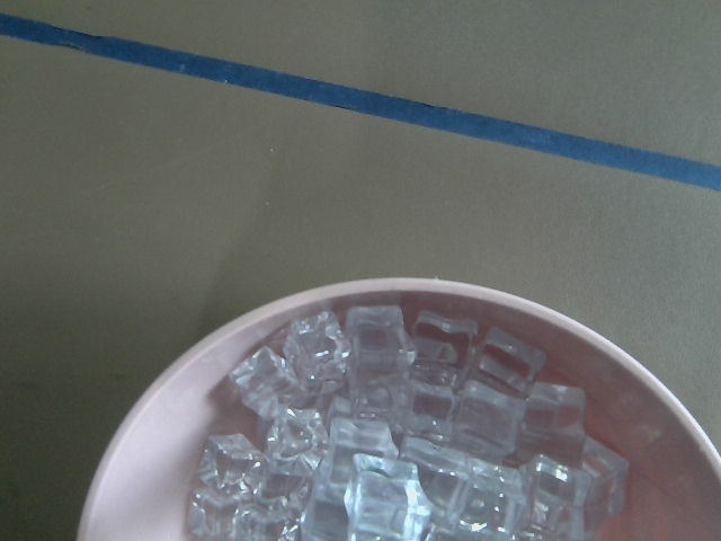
Q1. distance from camera to the point at column 585, row 173?
A1. Around 0.232 metres.

Q2. What's the distance to the point at column 6, row 283 from the camera position?
A2. Around 0.261 metres.

Q3. the depth at the point at column 416, row 370?
A3. Around 0.194 metres.

Q4. Estimate depth: the point at column 243, row 142.
A4. Around 0.245 metres.

Q5. i need the depth for the point at column 613, row 108
A5. Around 0.229 metres.

Q6. Distance from camera: which is greater, the point at column 380, row 503 or the point at column 563, row 310?
A6. The point at column 563, row 310.

